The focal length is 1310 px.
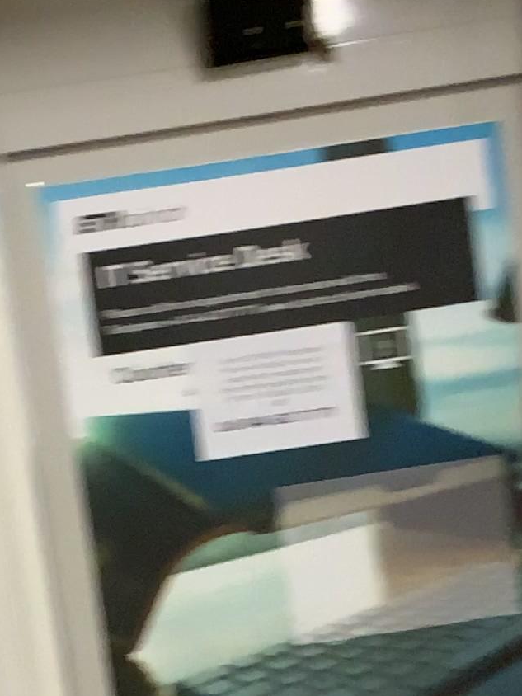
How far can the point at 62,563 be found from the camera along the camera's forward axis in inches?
66.3

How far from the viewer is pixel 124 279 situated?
2353 mm

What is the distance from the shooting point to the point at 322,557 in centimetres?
237

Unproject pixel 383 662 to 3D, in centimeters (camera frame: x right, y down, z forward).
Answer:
(23, 57, 238)

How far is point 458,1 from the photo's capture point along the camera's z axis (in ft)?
7.89

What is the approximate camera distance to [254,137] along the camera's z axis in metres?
2.37

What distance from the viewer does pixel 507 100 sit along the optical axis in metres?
2.42

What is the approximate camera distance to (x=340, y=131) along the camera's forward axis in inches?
94.2

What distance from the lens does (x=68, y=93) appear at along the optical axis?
7.64ft

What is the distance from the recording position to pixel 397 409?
2.40 meters

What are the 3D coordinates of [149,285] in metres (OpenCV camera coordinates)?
(-0.20, -0.11, 2.36)

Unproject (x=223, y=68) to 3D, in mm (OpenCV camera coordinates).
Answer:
(-68, -484, 2356)
